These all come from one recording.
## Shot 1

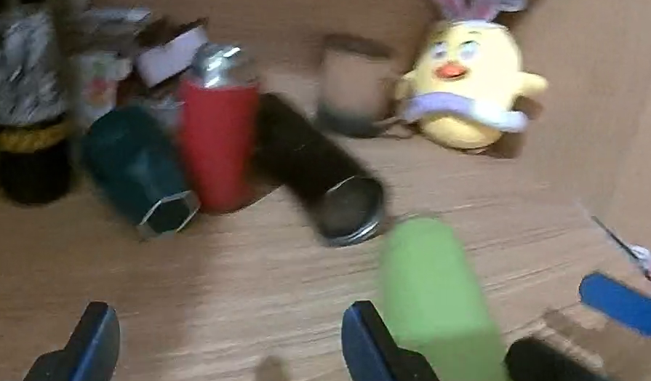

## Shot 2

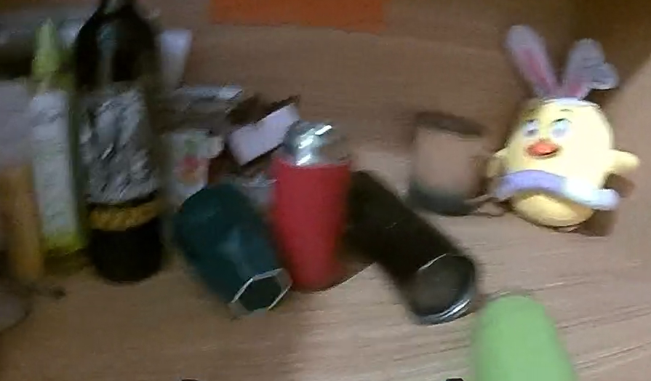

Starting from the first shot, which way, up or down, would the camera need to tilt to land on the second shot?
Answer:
up
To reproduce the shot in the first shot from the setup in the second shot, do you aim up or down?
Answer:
down
